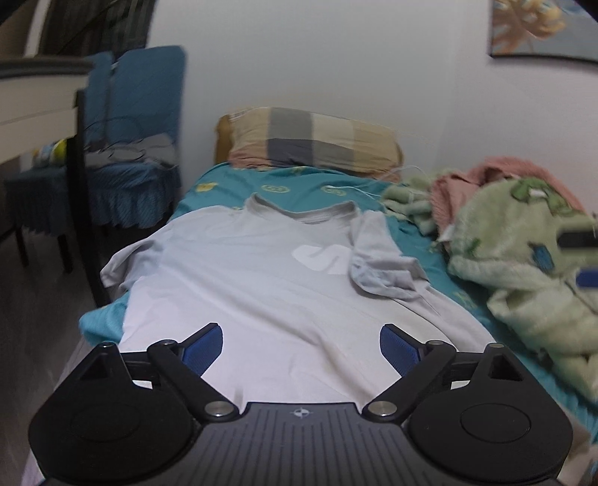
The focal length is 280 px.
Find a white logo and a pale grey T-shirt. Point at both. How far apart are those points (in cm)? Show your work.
White logo: at (318, 258), depth ≈ 41.2 cm
Pale grey T-shirt: at (239, 284), depth ≈ 32.7 cm
Gap across the image ≈ 10.3 cm
Depth gap = 41.2 - 32.7 = 8.5 cm
Distance = sqrt(gap across the image^2 + depth gap^2) = sqrt(10.3^2 + 8.5^2) = 13.4 cm
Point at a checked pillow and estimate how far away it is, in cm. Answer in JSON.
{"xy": [310, 138], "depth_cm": 96.9}
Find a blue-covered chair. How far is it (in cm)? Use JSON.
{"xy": [138, 123], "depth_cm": 98.0}
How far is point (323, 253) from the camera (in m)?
0.42
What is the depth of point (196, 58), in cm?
94.9
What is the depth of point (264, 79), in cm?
104.2
